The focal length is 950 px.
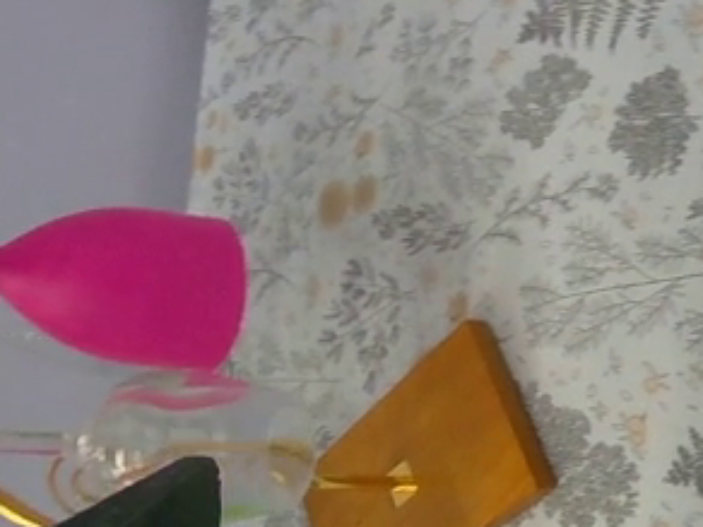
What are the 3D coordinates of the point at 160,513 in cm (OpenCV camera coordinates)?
(-2.4, 3.2, 12.3)

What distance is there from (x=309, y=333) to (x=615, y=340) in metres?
0.307

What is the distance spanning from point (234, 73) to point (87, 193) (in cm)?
18.8

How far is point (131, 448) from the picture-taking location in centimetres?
41.0

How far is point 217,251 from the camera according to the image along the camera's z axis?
0.494 m

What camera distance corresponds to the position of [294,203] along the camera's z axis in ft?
2.659

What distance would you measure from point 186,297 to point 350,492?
24.5cm

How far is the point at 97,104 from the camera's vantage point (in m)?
0.973

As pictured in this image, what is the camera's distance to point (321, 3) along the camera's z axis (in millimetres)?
821

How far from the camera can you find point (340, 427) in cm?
71.6

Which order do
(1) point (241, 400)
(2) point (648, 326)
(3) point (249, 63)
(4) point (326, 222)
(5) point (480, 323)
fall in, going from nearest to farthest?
(1) point (241, 400), (2) point (648, 326), (5) point (480, 323), (4) point (326, 222), (3) point (249, 63)

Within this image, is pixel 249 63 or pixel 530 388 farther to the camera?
pixel 249 63

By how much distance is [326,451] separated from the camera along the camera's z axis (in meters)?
0.692

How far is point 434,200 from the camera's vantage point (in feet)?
2.186

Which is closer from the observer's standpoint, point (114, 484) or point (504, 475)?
point (114, 484)

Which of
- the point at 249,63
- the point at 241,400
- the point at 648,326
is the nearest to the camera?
the point at 241,400

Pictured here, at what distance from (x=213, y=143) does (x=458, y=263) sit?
1.245 feet

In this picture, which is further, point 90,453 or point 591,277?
point 591,277

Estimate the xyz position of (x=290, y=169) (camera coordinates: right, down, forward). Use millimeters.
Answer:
(-49, -78, 825)

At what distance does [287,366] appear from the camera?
2.574ft

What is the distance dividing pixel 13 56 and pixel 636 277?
2.136 ft

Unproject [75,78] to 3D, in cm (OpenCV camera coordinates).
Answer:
(-25.8, -17.3, 96.1)

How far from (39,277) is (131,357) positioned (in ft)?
0.184
